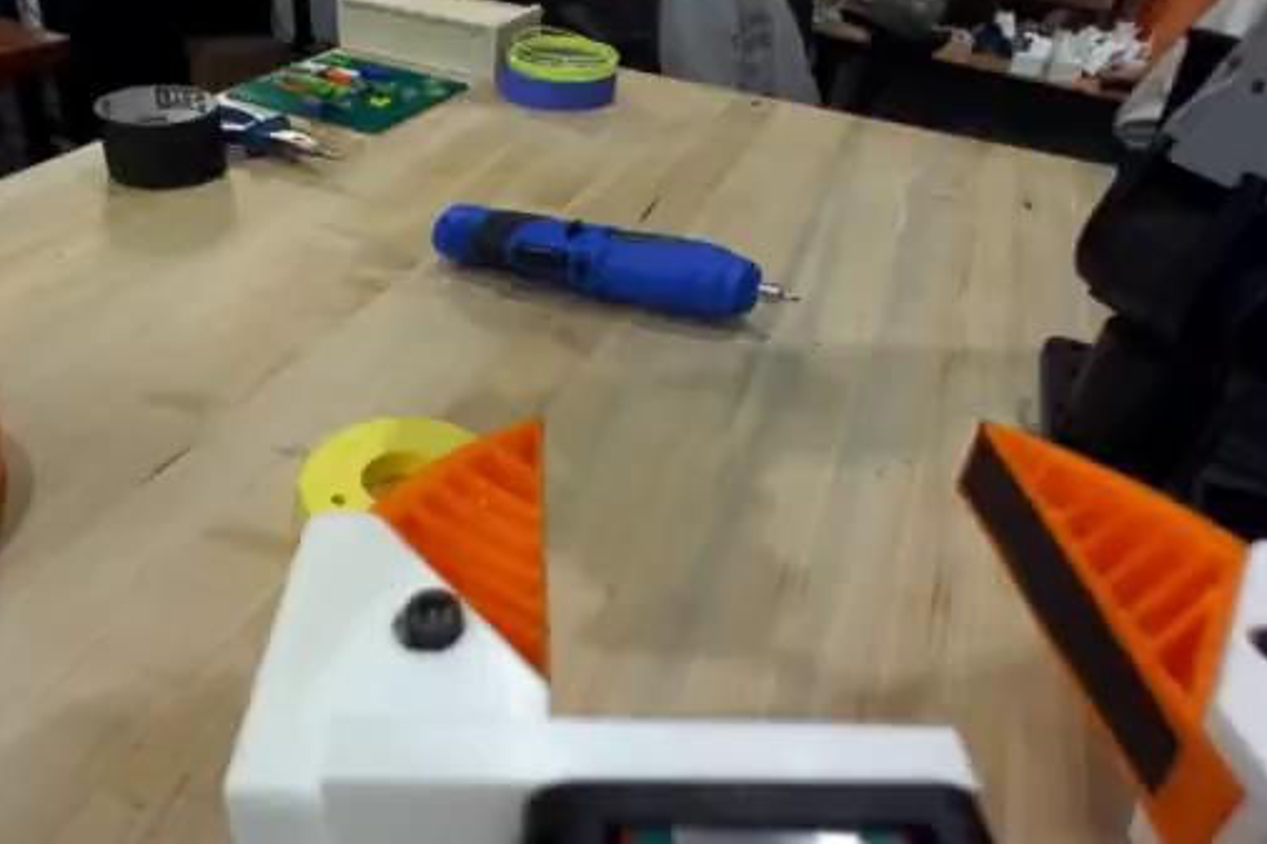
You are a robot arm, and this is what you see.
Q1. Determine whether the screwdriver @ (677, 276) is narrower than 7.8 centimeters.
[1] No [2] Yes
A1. [2]

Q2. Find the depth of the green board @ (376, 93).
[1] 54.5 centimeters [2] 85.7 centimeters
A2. [2]

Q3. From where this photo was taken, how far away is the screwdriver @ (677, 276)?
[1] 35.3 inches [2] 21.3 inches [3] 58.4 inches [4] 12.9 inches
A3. [2]

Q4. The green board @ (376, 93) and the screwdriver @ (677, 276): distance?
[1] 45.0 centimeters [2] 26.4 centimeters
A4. [1]

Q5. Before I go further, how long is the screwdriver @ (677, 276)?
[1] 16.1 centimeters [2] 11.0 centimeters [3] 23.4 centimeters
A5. [3]

